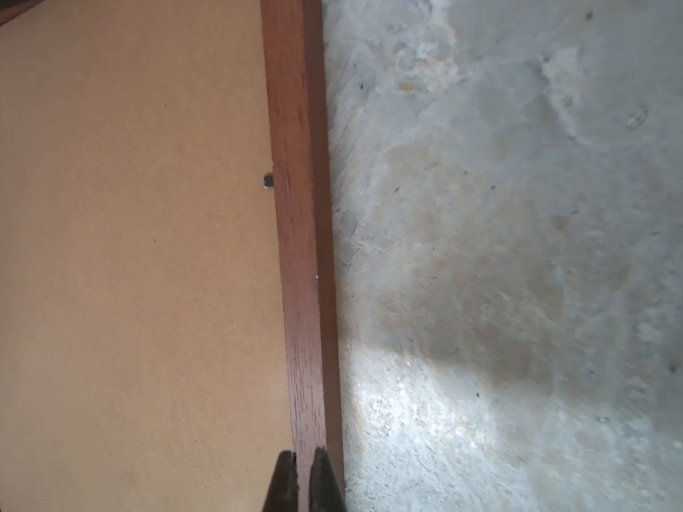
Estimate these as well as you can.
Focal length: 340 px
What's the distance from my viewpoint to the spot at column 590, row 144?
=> 10.0 centimetres
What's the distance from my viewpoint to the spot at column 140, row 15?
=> 13.7 centimetres
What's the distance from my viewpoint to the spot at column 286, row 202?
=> 12.1 centimetres
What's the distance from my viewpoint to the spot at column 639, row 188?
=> 9.8 centimetres
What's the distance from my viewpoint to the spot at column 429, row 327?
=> 12.1 centimetres
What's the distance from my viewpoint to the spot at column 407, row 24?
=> 11.3 centimetres
